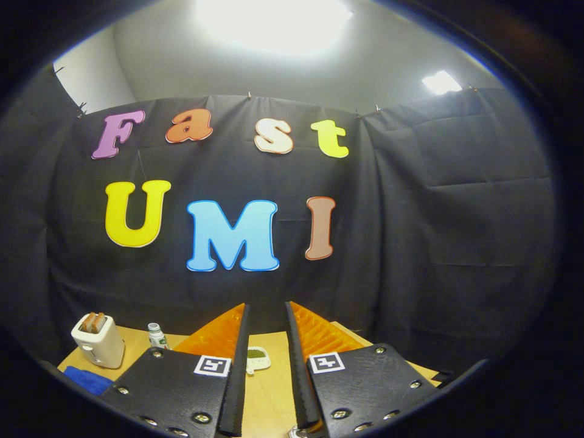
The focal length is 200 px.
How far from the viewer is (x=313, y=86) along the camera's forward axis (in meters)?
0.971

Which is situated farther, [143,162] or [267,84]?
[267,84]

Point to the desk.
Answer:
(267,395)

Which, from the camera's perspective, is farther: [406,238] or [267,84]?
[267,84]

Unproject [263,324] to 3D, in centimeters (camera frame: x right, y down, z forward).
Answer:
(-11.1, 53.4, 76.0)

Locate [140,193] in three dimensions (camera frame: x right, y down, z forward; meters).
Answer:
(-0.604, -0.130, 0.630)

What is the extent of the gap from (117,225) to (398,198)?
1.249m

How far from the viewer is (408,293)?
0.709 metres

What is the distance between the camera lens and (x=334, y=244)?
3.017 ft

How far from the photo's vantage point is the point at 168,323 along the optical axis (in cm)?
61.2

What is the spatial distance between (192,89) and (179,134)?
0.404 meters

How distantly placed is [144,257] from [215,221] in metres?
0.341

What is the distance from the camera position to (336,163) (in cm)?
96.7

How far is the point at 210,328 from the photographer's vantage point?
0.091m

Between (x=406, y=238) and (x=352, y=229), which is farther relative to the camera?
(x=352, y=229)

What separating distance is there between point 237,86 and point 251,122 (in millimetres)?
352

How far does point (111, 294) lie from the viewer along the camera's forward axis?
52.4 cm

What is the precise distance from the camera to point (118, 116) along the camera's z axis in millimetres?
583
